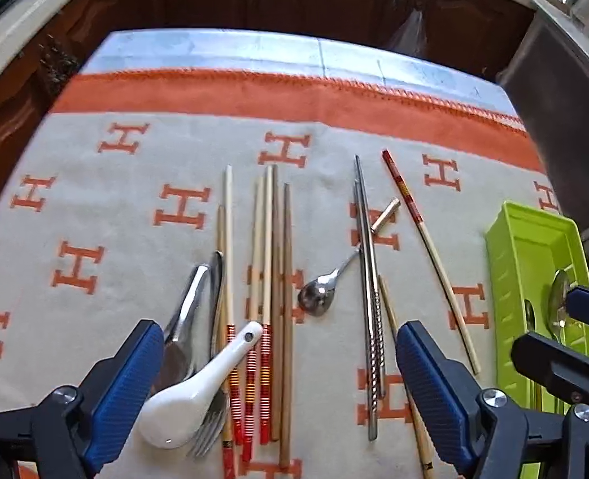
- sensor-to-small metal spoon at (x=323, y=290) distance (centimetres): 27.6
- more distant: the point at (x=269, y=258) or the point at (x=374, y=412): point at (x=269, y=258)
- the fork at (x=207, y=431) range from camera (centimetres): 21.5
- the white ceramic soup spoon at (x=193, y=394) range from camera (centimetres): 20.9
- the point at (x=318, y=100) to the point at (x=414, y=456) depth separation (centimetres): 15.8
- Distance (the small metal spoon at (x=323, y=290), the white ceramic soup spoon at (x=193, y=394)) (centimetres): 12.9
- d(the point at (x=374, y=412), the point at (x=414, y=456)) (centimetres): 5.3
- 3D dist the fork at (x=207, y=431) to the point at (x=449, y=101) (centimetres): 48.3
